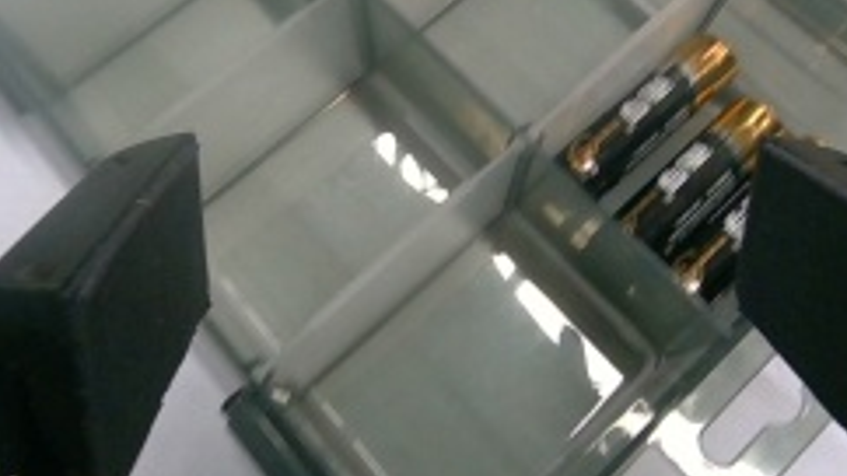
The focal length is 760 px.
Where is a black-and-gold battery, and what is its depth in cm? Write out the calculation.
Location: (694, 187)
Opposite edges: (684, 153), (728, 198)
Size in pixels = √((728 − 684)² + (198 − 153)²) = 63 px
Actual size ≈ 1.3 cm
Distance from the camera = focal length × actual size ÷ size in pixels = 760 × 1.3 ÷ 63 = 15.7 cm
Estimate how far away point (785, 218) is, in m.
0.088
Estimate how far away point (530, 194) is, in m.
0.159
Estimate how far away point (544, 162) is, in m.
0.141
